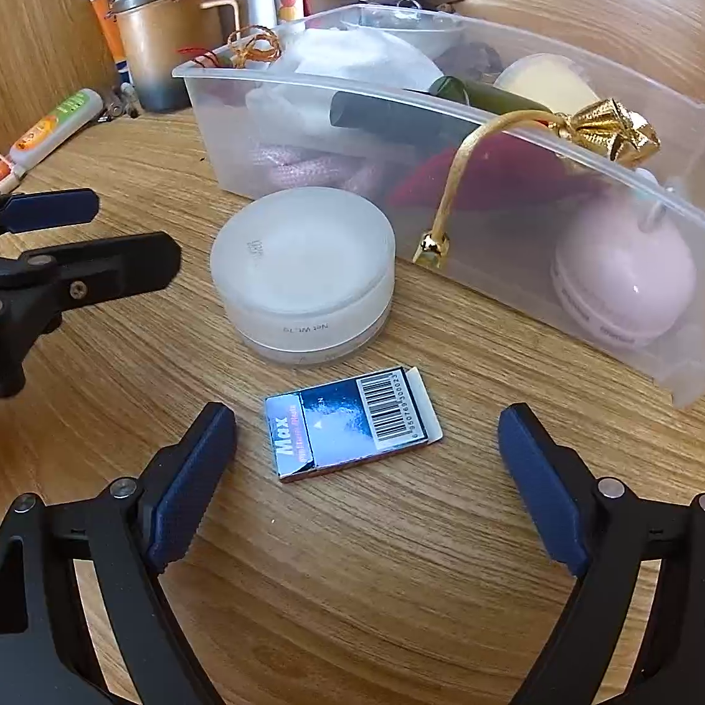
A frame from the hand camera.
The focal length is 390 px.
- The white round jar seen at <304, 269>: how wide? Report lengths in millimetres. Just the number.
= 61
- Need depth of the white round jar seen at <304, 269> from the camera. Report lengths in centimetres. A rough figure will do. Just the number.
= 12
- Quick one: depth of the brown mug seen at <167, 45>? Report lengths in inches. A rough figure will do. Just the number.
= 9
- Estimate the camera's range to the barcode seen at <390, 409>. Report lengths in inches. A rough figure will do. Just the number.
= 5
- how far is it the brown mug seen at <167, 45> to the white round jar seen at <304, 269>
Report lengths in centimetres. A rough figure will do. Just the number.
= 25
